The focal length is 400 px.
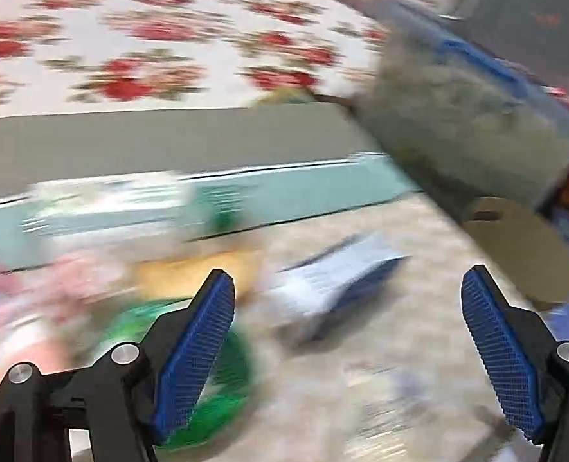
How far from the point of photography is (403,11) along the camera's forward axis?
57.4 cm

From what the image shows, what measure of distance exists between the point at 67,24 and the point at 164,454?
966mm

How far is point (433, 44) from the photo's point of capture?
0.548 m

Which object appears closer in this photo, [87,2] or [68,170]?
[68,170]

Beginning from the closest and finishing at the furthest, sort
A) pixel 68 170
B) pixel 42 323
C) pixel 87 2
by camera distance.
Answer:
1. pixel 42 323
2. pixel 68 170
3. pixel 87 2

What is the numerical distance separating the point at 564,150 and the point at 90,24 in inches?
41.50

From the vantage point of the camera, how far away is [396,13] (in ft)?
1.913

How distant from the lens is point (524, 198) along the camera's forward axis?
0.599 metres

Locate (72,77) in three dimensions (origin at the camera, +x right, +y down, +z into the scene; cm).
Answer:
(-40.3, -26.1, 61.3)

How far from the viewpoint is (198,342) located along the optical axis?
3.85 inches

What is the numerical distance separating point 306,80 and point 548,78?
0.503 m

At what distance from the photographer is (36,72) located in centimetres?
59.6

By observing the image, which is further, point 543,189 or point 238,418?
point 543,189

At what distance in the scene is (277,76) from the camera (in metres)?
0.789

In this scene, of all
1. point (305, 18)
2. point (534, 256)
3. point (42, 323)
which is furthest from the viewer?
point (305, 18)

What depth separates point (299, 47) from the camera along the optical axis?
3.147 feet

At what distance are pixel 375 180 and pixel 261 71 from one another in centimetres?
43.0

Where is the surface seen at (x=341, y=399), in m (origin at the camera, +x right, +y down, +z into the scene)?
(0.038, 0.127, 0.275)

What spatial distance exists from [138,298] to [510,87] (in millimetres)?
562

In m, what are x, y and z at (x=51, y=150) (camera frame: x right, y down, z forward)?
(-0.263, -0.078, 0.377)

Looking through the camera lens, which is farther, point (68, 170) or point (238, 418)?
point (68, 170)

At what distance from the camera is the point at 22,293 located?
25.5cm

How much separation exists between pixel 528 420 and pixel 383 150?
28.56 inches
